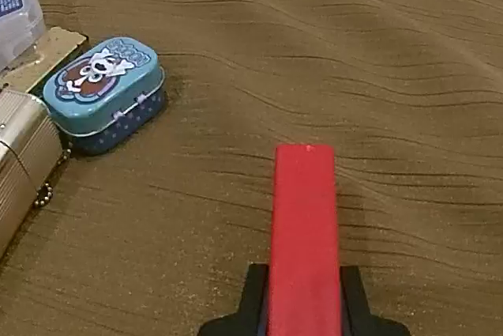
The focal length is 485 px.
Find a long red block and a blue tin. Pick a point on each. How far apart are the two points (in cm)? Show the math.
Long red block: pixel (304, 251), depth ≈ 10.9 cm
Blue tin: pixel (108, 91), depth ≈ 14.6 cm
Offset across the image ≈ 7.5 cm
Depth offset = 14.6 - 10.9 = 3.7 cm
Straight-line distance = sqrt(offset across the image^2 + depth offset^2) = sqrt(7.5^2 + 3.7^2) = 8.4 cm
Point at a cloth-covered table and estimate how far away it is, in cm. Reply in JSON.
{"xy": [466, 46], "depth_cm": 19.8}
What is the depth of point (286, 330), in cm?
9.5
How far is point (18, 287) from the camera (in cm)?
12.1
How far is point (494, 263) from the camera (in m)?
0.13
